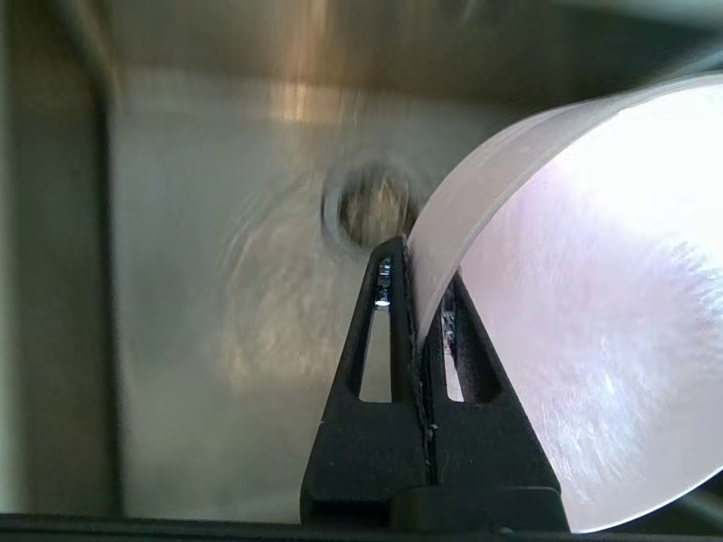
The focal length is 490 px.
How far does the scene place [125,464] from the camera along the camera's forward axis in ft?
1.325

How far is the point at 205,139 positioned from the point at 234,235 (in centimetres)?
9.1

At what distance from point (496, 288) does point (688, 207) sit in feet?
0.220

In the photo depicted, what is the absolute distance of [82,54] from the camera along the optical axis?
0.348 m

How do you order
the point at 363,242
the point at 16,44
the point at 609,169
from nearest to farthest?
the point at 609,169
the point at 16,44
the point at 363,242

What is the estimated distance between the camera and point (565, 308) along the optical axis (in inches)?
6.99

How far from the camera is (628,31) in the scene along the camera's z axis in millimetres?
387

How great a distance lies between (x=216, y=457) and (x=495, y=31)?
42.1cm

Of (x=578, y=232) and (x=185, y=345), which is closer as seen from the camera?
(x=578, y=232)

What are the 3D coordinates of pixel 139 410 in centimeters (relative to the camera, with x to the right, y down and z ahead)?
(-18.9, 11.9, 41.3)

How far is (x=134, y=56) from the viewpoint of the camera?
1.225 feet

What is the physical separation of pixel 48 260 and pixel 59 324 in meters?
0.037

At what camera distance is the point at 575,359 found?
183 mm

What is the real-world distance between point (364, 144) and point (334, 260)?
0.403ft

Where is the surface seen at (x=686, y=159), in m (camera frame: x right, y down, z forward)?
(0.099, -0.034, 0.148)

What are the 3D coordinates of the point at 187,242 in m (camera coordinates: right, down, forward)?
(-0.155, -0.025, 0.437)

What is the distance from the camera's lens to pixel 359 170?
49.6 centimetres

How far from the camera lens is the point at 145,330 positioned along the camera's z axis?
421 millimetres

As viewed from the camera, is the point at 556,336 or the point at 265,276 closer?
the point at 556,336

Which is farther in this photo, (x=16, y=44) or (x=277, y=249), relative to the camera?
(x=277, y=249)

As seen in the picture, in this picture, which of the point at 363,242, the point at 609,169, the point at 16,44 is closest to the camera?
the point at 609,169

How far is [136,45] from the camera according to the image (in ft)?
1.178

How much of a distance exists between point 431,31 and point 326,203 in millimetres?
182
